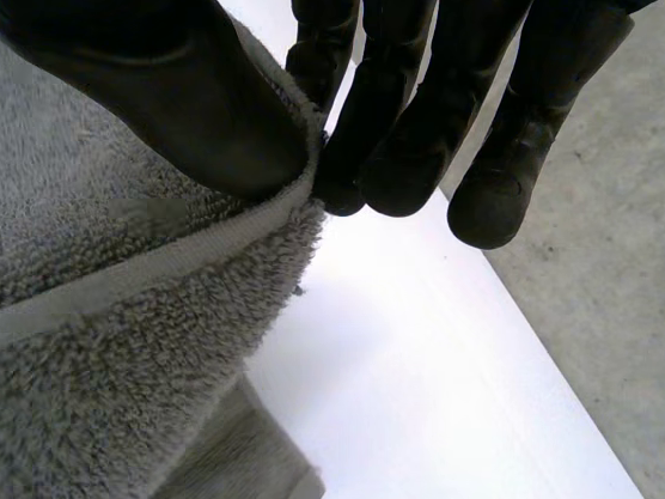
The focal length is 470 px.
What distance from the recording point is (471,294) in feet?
1.892

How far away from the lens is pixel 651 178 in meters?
0.513

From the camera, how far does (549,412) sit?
54.2 centimetres

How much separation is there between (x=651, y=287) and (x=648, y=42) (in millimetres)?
267

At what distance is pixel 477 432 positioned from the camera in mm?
455

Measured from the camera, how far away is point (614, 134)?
0.530 metres

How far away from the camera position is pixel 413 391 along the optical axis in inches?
17.09

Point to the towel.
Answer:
(87, 364)

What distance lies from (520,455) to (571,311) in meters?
0.205

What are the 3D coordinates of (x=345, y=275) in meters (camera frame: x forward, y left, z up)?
(0.459, -0.012, -0.026)

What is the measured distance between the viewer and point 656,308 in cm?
52.8

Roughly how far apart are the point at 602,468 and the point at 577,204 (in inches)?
12.34

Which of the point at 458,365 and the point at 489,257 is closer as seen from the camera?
the point at 458,365

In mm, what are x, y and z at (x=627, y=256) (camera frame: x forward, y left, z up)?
(539, -341, -8)

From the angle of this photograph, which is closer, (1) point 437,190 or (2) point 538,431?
(2) point 538,431

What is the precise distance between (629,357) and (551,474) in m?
0.176

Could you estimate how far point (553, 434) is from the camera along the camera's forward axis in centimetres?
52.3
